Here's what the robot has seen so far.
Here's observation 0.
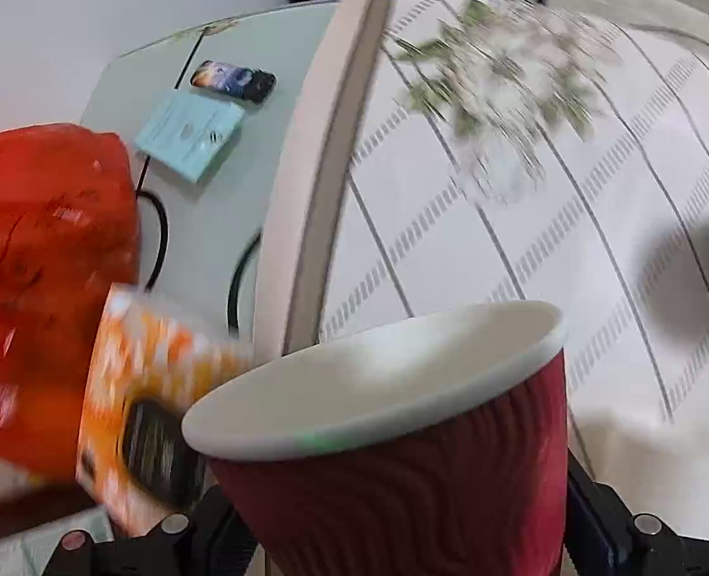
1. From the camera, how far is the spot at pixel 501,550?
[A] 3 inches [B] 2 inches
B
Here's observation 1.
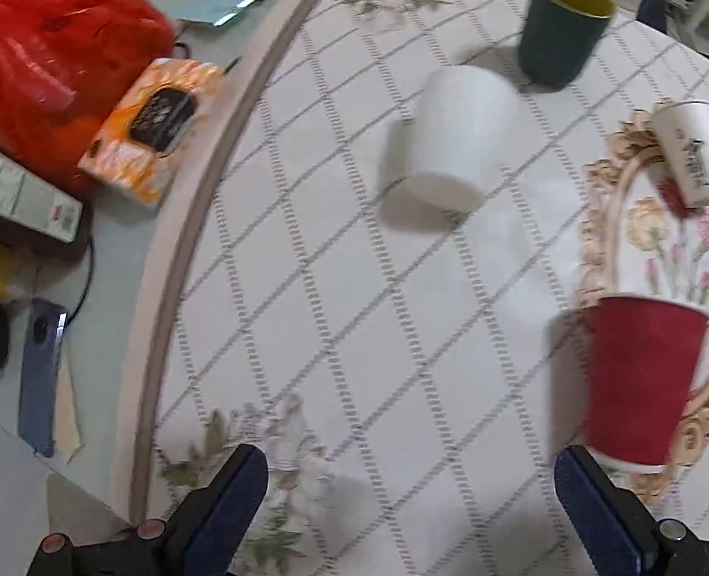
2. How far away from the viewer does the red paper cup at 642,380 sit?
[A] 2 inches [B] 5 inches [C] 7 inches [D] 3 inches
C
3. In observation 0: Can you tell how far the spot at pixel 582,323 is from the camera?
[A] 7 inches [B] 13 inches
A
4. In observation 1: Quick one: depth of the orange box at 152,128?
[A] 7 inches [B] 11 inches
B
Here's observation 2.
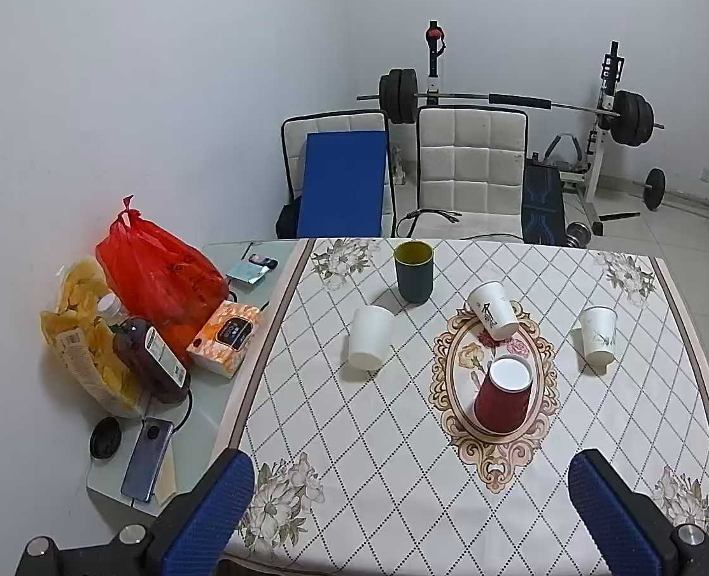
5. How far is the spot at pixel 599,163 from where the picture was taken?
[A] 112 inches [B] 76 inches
B
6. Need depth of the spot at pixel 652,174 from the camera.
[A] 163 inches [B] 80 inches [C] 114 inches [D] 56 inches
B
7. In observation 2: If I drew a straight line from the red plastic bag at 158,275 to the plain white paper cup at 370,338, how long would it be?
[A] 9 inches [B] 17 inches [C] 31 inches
B
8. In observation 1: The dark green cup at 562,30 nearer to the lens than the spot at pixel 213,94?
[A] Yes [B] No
A
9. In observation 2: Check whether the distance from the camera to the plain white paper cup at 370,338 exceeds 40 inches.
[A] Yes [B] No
B
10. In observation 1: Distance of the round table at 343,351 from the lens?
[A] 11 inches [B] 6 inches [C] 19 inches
A
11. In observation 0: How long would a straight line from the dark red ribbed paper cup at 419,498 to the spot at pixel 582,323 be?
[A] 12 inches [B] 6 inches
B
